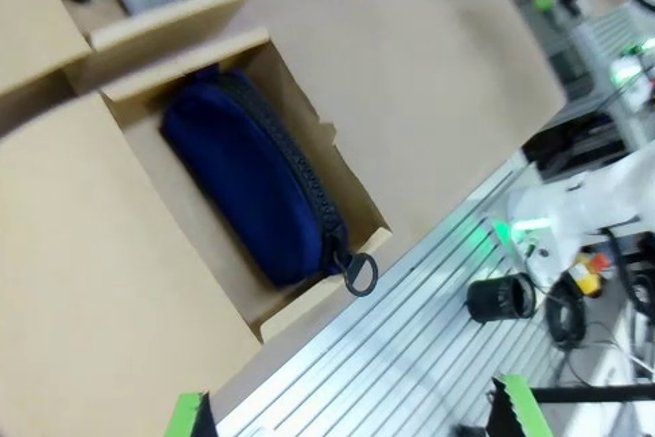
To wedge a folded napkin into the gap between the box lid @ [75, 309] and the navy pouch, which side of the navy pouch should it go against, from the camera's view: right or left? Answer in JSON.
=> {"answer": "left"}
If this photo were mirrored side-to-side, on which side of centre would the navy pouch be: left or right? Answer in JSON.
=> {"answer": "right"}
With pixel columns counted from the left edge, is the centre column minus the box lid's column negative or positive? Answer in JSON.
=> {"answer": "positive"}
